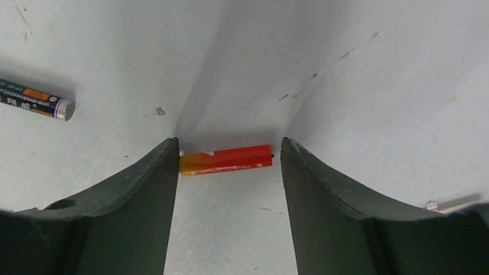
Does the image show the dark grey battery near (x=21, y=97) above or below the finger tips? above
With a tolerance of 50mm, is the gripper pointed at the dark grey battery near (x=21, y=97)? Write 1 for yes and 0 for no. 0
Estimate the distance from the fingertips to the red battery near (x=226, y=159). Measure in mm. ~7mm
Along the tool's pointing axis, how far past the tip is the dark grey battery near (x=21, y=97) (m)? ~0.009m
